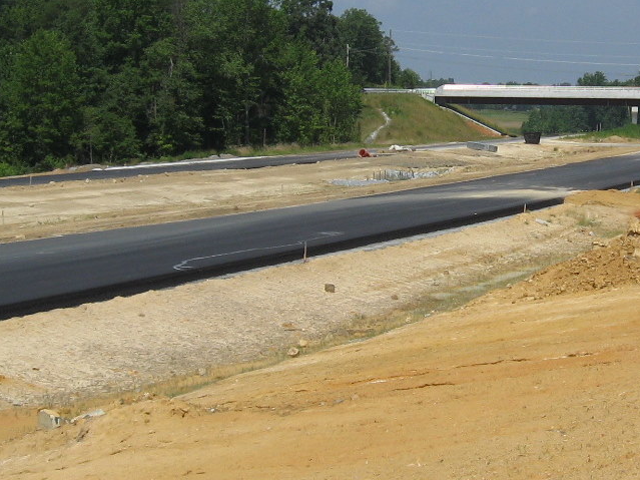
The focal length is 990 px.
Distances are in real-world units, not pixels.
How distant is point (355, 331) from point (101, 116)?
5301cm

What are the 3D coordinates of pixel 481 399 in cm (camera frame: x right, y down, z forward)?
(175, 172, 1076)

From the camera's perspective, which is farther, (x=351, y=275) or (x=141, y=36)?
(x=141, y=36)

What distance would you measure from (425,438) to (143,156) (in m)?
66.1

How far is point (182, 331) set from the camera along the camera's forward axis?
752 inches

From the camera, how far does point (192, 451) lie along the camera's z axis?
10.0 m

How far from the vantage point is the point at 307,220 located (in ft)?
106

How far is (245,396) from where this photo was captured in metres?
13.6

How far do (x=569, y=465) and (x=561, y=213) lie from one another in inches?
1121

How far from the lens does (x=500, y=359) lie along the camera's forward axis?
13523 millimetres

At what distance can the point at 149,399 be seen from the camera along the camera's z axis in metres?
12.3

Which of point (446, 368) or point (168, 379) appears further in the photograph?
point (168, 379)

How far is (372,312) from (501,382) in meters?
10.5

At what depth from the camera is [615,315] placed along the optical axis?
16.1 m

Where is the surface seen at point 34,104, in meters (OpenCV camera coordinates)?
(-19.64, -9.32, 68.38)

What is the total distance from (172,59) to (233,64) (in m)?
5.03

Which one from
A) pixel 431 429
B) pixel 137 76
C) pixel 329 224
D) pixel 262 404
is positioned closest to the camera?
pixel 431 429

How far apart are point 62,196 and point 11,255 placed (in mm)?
15604

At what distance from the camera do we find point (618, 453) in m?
8.14

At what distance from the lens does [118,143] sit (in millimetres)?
71088

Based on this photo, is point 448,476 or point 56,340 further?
point 56,340

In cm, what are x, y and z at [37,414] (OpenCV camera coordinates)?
(-405, 250, 1444)

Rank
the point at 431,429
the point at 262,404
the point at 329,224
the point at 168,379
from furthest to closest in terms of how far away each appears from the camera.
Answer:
the point at 329,224 > the point at 168,379 > the point at 262,404 > the point at 431,429
